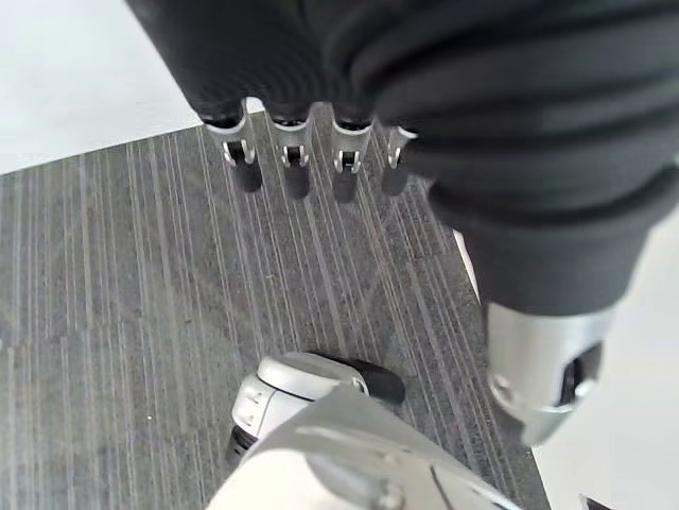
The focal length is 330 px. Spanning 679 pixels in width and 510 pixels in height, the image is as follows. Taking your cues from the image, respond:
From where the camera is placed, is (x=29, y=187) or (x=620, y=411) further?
(x=29, y=187)

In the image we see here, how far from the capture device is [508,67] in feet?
0.135

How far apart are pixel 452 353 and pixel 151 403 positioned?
1.861ft

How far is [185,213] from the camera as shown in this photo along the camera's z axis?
71.2 cm

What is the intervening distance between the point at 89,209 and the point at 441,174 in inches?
35.32

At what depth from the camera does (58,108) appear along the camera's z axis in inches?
26.12

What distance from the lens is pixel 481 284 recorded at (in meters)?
0.075

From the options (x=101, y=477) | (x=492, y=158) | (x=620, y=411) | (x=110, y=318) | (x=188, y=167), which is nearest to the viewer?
(x=492, y=158)

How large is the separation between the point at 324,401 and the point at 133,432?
0.560m

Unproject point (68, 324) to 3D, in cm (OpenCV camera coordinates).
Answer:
(-56.5, 10.2, 66.3)

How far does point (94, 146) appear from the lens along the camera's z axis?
76.6cm

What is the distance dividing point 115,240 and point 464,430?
790mm

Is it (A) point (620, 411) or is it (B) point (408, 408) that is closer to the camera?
(A) point (620, 411)

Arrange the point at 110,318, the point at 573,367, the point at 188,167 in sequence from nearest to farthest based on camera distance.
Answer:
the point at 573,367, the point at 110,318, the point at 188,167

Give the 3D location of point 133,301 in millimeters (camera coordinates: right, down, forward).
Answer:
(-436, 55, 668)

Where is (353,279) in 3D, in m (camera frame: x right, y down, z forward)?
(0.010, 0.012, 0.655)

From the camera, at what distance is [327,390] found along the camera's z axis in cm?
31.5

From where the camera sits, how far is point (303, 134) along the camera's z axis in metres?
0.153

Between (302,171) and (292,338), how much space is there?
49.4 centimetres

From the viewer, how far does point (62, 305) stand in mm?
674

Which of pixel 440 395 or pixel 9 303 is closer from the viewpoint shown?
pixel 440 395

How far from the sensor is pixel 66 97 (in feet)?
2.108
